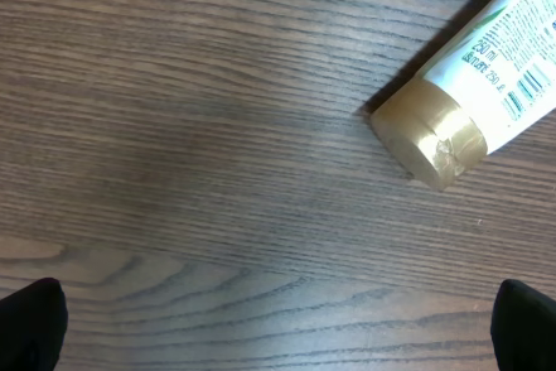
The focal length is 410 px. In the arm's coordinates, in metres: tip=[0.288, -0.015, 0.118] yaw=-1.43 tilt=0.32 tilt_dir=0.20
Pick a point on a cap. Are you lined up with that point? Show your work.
Cap: pixel (429, 133)
Going straight down, the gripper lands at: (276, 187)
Offset right in the image: about 0.064 m
Offset up in the image: about 0.033 m
Image right, in the arm's axes = (cos(yaw), sin(yaw)) = (cos(-1.43), sin(-1.43)) = (0.140, -0.990)
Image up, in the arm's axes = (-sin(yaw), cos(yaw)) = (0.990, 0.140)
Move = offset right * image right + offset up * image up = 0.064 * (0.140, -0.990) + 0.033 * (0.990, 0.140) = (0.042, -0.059) m
Goal = tip + move = (0.288, -0.015) + (0.042, -0.059) = (0.330, -0.074) m
Distance to move = sqrt(0.042^2 + (-0.059)^2) = 0.072 m
Lined up (within 0.02 m)? 0.072 >= 0.02, so no
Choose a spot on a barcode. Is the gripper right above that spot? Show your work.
Barcode: pixel (532, 86)
Going straight down, the gripper lands at: (276, 187)
Offset right in the image: about 0.108 m
Offset up in the image: about 0.053 m
Image right, in the arm's axes = (cos(yaw), sin(yaw)) = (cos(-1.43), sin(-1.43)) = (0.140, -0.990)
Image up, in the arm's axes = (-sin(yaw), cos(yaw)) = (0.990, 0.140)
Move = offset right * image right + offset up * image up = 0.108 * (0.140, -0.990) + 0.053 * (0.990, 0.140) = (0.068, -0.100) m
Goal = tip + move = (0.288, -0.015) + (0.068, -0.100) = (0.356, -0.115) m
Distance to move = sqrt(0.068^2 + (-0.100)^2) = 0.121 m
Lined up (within 0.02 m)? 0.121 >= 0.02, so no
